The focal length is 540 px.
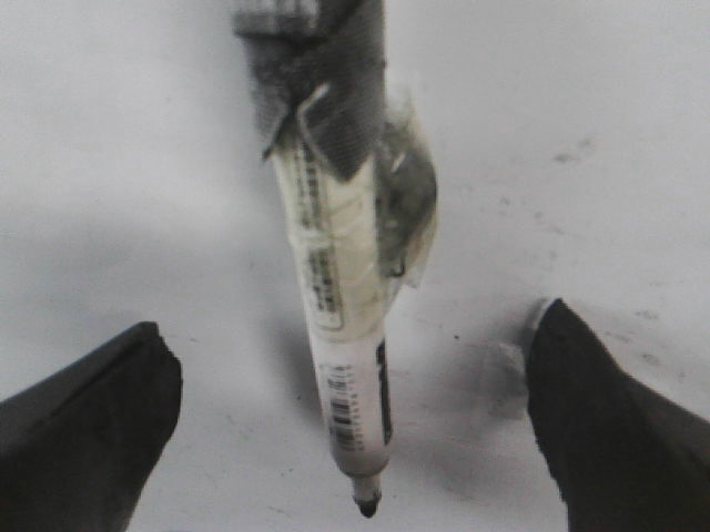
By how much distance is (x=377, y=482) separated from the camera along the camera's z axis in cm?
12.8

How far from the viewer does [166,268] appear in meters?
0.132

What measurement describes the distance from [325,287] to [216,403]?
0.249ft

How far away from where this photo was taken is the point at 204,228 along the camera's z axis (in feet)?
0.409

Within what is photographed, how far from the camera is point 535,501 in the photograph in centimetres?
14.9

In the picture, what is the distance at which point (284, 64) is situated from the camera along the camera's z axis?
0.245 feet

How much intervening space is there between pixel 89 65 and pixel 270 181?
0.042m

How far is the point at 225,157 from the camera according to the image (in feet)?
0.377

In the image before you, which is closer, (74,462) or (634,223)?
(74,462)

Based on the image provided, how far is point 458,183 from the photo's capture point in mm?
109

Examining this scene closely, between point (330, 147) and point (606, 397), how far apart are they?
0.061 m

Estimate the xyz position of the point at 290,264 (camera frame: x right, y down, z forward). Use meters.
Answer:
(-0.015, 0.005, 0.125)

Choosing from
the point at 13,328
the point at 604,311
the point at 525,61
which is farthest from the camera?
the point at 13,328

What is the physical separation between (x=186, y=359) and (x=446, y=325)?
0.070 metres

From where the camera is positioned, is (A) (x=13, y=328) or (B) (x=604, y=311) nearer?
(B) (x=604, y=311)

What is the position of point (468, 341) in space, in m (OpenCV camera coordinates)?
(0.026, 0.023, 0.127)

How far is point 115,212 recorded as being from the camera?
12.7cm

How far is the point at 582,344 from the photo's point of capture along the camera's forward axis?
101mm

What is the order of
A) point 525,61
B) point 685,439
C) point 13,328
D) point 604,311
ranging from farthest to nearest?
point 13,328 → point 604,311 → point 525,61 → point 685,439

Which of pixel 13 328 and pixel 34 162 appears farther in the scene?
pixel 13 328

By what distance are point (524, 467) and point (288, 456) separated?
65 millimetres

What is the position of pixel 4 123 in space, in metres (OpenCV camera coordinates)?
(-0.077, -0.026, 0.120)

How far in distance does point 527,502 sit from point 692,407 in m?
0.051
